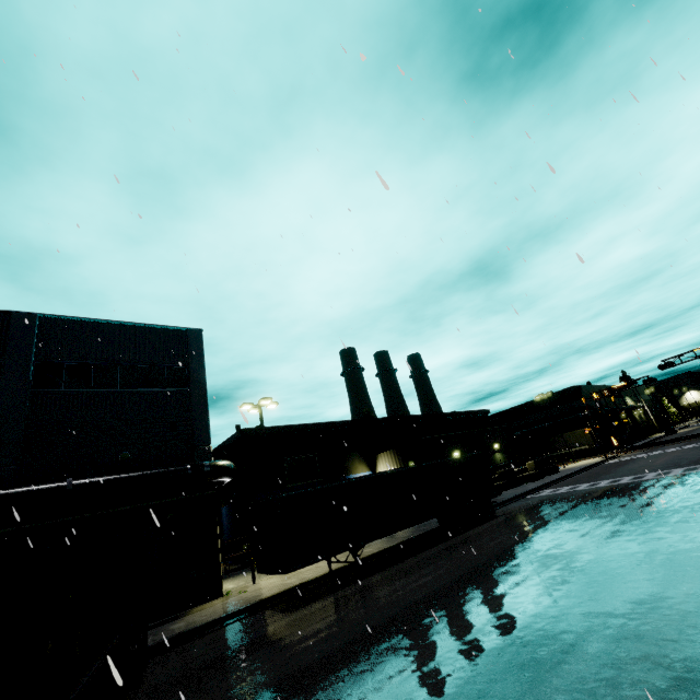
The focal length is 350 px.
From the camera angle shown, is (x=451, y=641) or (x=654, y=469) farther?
(x=654, y=469)

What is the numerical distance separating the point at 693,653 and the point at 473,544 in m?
11.8

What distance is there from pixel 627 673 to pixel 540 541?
31.0 ft

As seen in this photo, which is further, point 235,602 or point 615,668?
point 235,602

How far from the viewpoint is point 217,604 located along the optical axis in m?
15.8

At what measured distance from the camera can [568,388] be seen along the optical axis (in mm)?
58062

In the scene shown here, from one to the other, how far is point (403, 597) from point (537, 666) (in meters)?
6.03

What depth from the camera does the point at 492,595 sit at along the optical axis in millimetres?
9523

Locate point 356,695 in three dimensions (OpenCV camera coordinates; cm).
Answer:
(11, 636, 645)

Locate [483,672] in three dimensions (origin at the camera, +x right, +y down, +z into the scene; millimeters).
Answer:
(2361, 5676, 6168)

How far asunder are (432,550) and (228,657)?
10.4 meters

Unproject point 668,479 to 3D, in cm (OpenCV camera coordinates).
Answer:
(1822, 741, 2000)

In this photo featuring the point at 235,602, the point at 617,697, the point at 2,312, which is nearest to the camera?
the point at 617,697

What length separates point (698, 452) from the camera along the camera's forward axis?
2883 centimetres

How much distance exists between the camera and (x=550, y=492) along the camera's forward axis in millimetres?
26906

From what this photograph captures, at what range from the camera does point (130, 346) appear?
784 inches

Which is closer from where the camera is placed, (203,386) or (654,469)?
(203,386)

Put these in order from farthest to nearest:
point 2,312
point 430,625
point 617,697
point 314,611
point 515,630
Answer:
point 2,312
point 314,611
point 430,625
point 515,630
point 617,697

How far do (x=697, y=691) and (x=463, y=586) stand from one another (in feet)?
22.8

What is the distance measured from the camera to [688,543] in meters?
9.75

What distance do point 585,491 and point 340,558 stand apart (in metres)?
16.7

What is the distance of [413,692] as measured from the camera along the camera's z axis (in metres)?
6.08

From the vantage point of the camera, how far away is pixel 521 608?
8.30m
